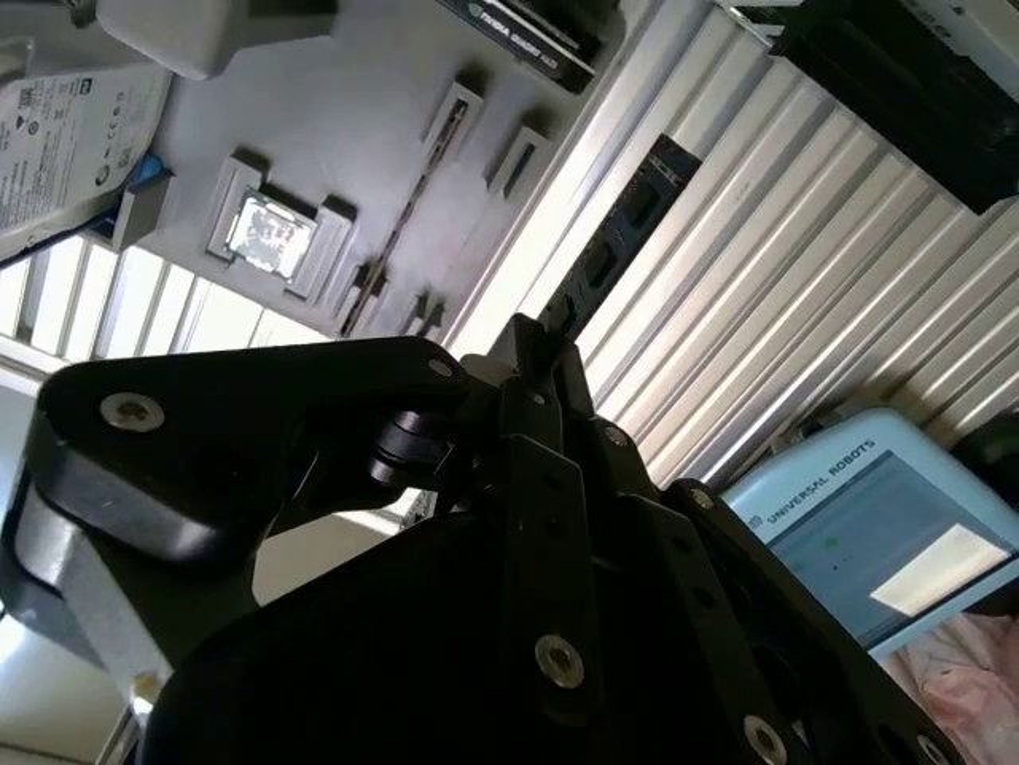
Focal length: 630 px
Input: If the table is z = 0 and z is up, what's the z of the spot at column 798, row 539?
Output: It's 39 millimeters up.
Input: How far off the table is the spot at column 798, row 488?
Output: Its height is 40 millimeters.
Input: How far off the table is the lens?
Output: The camera is at 322 millimeters.
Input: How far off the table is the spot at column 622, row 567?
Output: Its height is 260 millimeters.
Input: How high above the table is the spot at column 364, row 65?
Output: Its height is 0 millimeters.
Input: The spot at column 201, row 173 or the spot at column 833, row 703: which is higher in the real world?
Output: The spot at column 833, row 703 is higher.
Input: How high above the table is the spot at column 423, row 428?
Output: It's 240 millimeters up.
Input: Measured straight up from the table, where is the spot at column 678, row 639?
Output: Its height is 277 millimeters.
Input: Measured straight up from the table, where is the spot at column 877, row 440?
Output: It's 39 millimeters up.
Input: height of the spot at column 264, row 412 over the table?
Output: It's 255 millimeters up.
